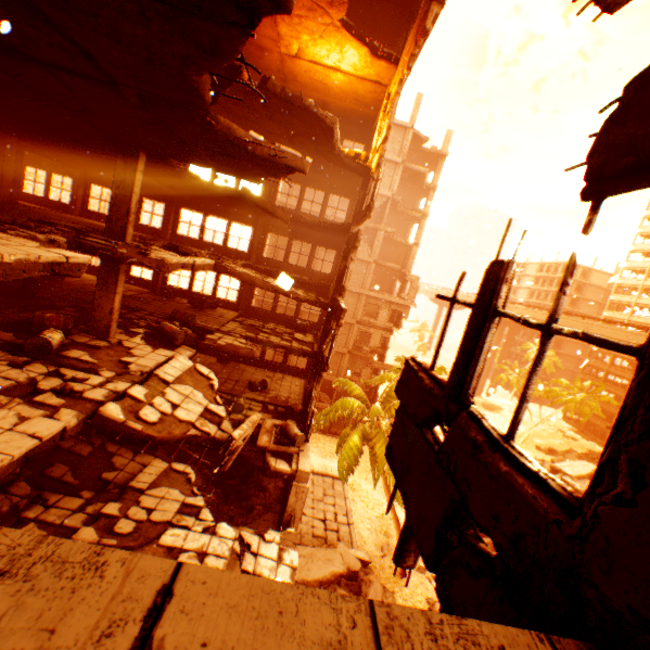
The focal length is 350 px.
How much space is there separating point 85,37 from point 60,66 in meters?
1.75

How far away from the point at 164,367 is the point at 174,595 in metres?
9.80

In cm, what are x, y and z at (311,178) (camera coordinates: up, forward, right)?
(820, 1939, -73)

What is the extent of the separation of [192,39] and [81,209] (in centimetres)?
2045

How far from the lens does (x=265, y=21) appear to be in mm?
12321

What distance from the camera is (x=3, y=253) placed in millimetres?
4172

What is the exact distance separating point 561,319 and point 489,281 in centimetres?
5943

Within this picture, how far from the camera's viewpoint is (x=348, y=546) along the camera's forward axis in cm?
2170

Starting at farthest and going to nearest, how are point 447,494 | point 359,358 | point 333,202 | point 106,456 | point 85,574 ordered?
point 359,358 > point 333,202 > point 106,456 > point 447,494 > point 85,574

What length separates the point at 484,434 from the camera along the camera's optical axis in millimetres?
2292

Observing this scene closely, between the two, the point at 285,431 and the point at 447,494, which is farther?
the point at 285,431

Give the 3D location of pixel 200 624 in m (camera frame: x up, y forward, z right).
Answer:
(-0.72, 0.83, -0.30)

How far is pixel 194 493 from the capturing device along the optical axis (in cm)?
1032

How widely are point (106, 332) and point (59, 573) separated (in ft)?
37.8

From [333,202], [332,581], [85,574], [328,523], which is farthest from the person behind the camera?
[333,202]

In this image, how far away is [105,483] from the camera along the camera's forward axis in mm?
10048

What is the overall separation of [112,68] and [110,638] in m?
6.20

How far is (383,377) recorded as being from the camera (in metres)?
30.3

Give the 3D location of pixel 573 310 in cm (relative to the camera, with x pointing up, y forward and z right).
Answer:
(306, 7381, 5299)

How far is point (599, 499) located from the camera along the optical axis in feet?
3.81

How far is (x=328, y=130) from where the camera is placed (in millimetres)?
11196

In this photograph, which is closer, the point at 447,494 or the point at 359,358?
the point at 447,494

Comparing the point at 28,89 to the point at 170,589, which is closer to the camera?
the point at 170,589
